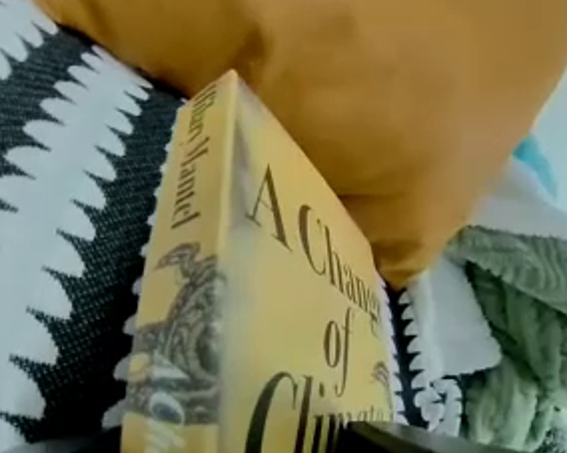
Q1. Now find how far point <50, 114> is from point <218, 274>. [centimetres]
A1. 11.3

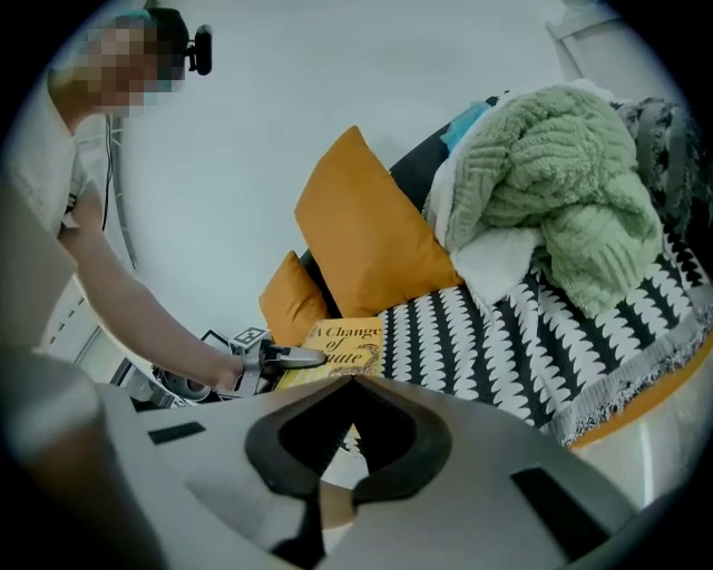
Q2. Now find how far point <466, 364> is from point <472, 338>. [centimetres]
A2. 4.3

